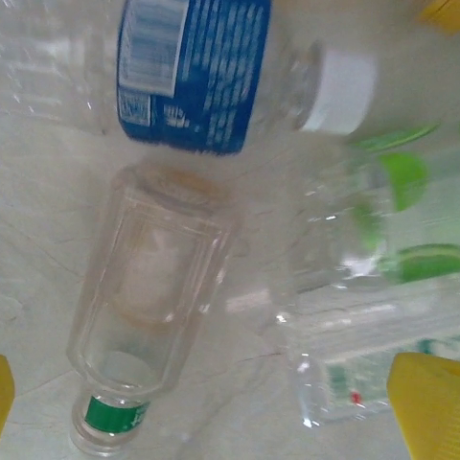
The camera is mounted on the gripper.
The scene depth at the blue-labelled bottle at [193, 72] is 5 inches.
